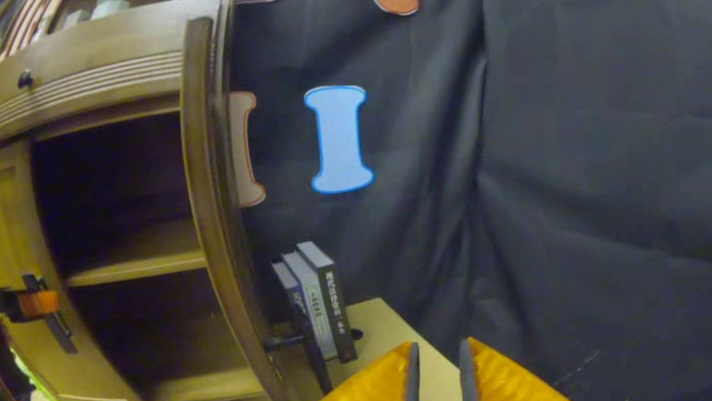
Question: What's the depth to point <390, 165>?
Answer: 87.1 cm

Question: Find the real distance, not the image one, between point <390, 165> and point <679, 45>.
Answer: 79.6 cm

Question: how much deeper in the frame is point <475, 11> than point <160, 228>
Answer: 23.4 cm

